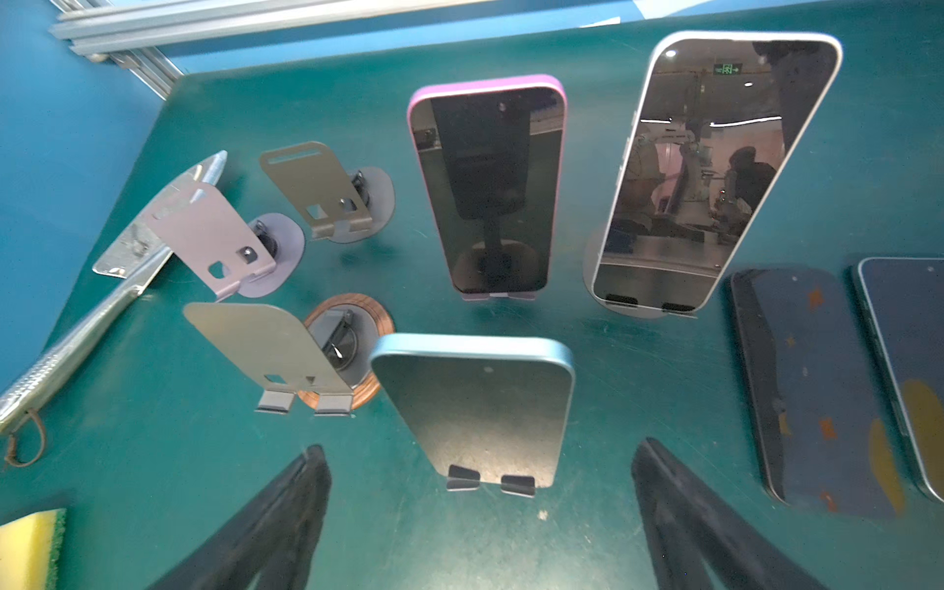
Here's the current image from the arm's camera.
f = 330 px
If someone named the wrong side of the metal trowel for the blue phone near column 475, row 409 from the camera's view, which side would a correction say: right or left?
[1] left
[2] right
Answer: 2
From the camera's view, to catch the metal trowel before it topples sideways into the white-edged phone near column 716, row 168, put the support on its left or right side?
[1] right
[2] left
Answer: 1
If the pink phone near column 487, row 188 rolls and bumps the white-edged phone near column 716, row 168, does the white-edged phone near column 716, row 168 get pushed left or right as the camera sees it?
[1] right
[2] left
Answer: 1
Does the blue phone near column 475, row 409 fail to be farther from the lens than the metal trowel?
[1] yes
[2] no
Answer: 1
